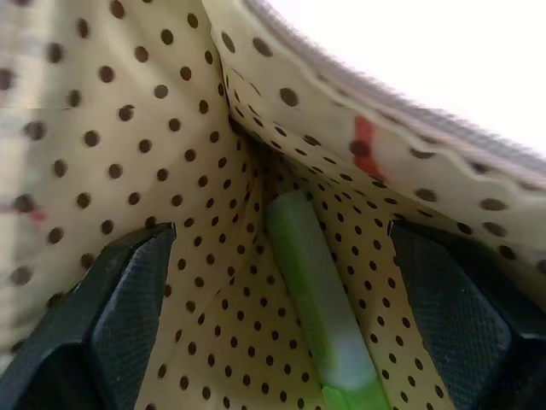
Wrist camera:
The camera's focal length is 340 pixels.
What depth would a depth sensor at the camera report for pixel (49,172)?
Around 6.9cm
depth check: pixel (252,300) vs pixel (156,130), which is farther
Pixel (252,300)
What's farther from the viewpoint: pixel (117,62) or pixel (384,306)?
Pixel (384,306)
